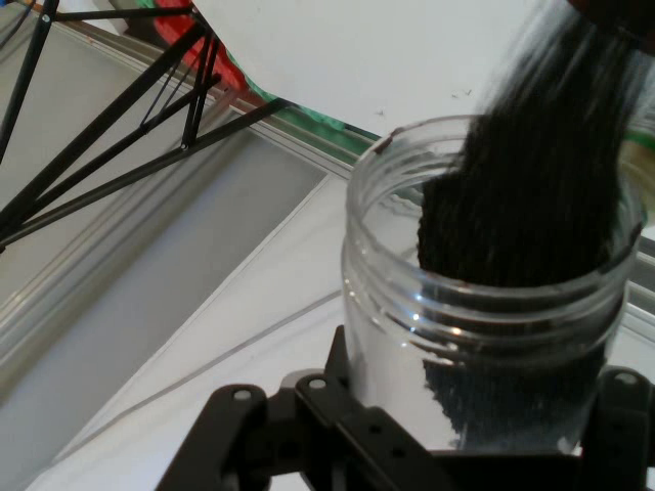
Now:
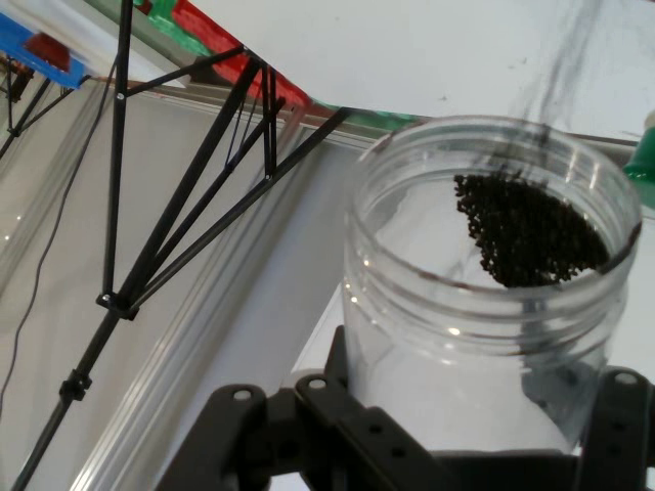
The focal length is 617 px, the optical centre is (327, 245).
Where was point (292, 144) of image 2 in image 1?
[216, 123]
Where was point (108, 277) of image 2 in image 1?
out of view
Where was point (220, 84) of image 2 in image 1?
[155, 43]
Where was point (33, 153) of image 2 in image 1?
out of view
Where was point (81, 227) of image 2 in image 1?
out of view
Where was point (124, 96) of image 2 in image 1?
[50, 20]
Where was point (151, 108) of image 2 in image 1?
[75, 48]
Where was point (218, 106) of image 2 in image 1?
[145, 65]
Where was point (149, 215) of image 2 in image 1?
[42, 156]
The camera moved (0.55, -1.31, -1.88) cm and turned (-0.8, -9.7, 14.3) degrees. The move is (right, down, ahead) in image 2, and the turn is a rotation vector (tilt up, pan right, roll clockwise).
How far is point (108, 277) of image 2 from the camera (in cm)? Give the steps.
Same point in image 1: out of view, so can't triangulate
Depth by eye ≈ 92.1 cm
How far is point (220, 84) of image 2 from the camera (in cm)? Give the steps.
Same point in image 1: (155, 43)
Lens distortion: small
Corrected for the turn = (155, 43) rotated by (0.8, 9.7, -14.3) degrees = (218, 76)
Parallax in y = 76 − 84 = -8 px, too small to triangulate
Depth by eye ≈ 154.0 cm
